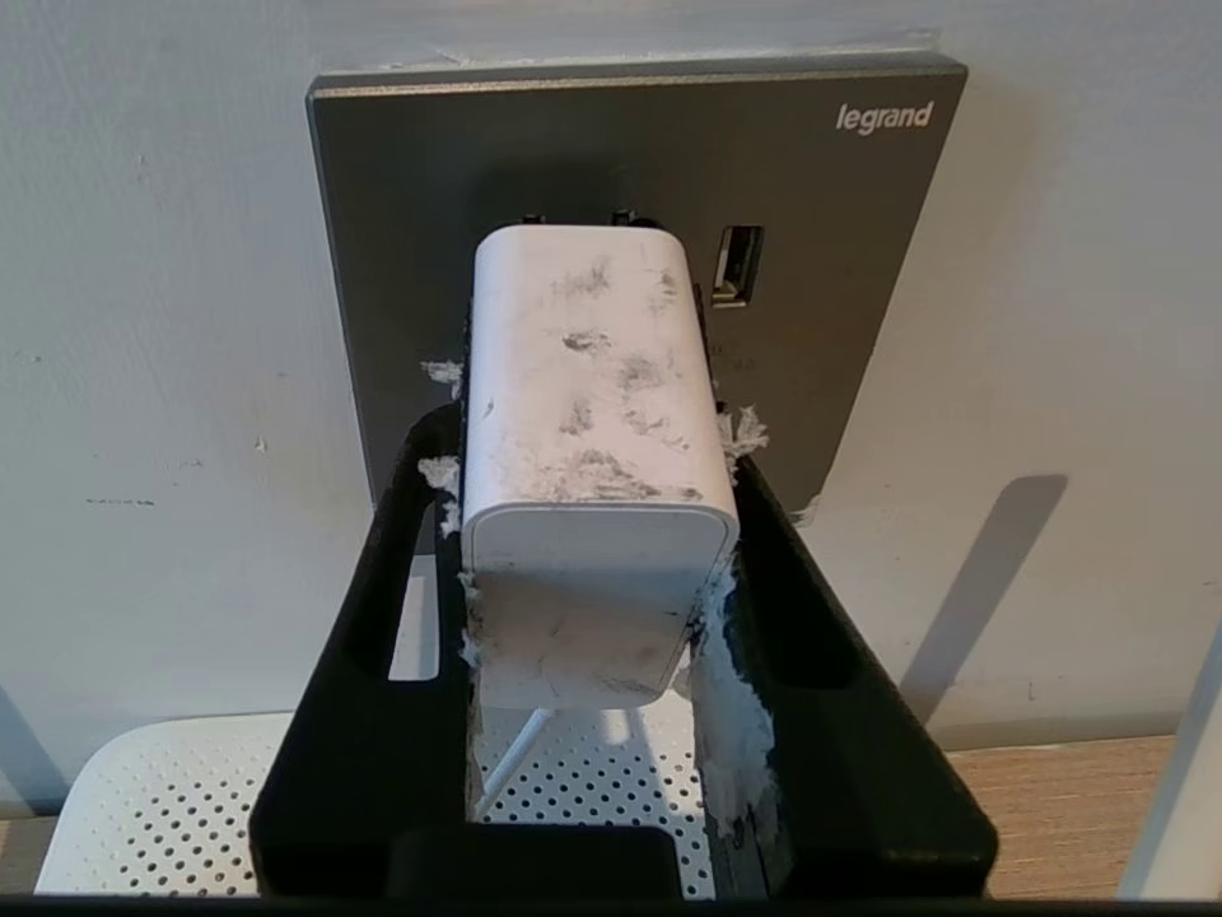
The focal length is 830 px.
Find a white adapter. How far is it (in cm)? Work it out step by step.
Position in the image: (596, 473)
Edges: (467, 465), (728, 469)
Size in pixels = sqrt((728 - 467)^2 + (469 - 465)^2) = 261 px
Physical size: about 2.8 cm
Distance = focal length * physical size / size in pixels = 830 * 2.8 / 261 = 8.9 cm
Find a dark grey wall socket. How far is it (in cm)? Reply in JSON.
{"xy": [772, 154], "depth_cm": 10.6}
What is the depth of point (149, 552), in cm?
16.5
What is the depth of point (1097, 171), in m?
0.119
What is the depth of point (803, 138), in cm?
10.5
